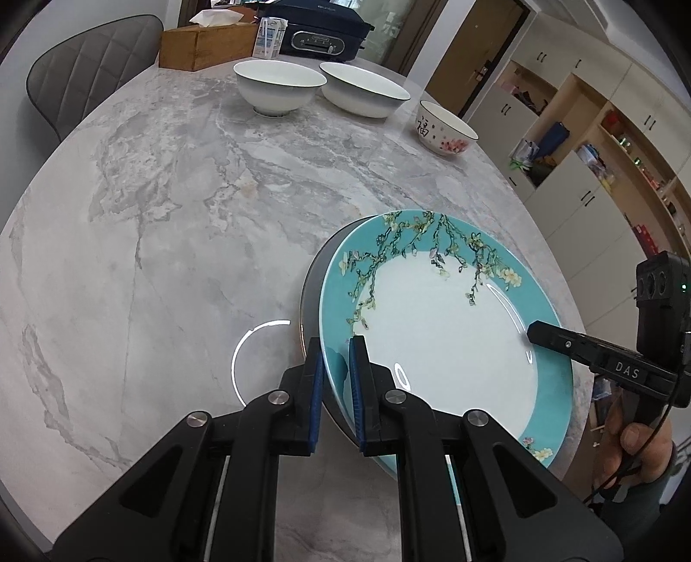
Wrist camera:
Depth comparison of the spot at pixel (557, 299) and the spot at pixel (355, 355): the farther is the spot at pixel (557, 299).
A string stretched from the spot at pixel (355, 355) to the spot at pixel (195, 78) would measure 0.513 meters.
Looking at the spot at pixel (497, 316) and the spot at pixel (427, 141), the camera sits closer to the spot at pixel (497, 316).
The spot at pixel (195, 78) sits 0.324 meters from the camera.
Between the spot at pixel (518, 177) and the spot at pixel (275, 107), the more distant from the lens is the spot at pixel (518, 177).
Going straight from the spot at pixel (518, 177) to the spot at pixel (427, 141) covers 2.577 meters.
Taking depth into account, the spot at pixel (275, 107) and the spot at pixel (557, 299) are 0.472 meters apart.
